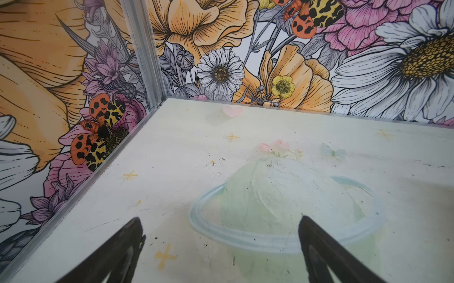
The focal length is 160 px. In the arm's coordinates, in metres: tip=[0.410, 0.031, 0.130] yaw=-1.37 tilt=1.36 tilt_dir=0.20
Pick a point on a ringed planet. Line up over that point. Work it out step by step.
Ringed planet: pixel (283, 208)
Where the gripper would land: (220, 281)
Gap right in the image ≈ 0.089 m
Gap up in the image ≈ 0.074 m
Image right, in the arm's axes = (cos(yaw), sin(yaw)) = (cos(-1.37), sin(-1.37)) = (0.199, -0.980)
Image up, in the arm's axes = (-sin(yaw), cos(yaw)) = (0.980, 0.199)
Move = gap right × image right + gap up × image up = 0.089 × (0.199, -0.980) + 0.074 × (0.980, 0.199) = (0.090, -0.072) m
Goal = tip + move = (0.410, 0.031) + (0.090, -0.072) = (0.500, -0.041) m
Length of the move = √(0.090² + (-0.072)²) = 0.115 m
Lined up before moving (within 0.02 m)? 0.115 ≥ 0.02, so no
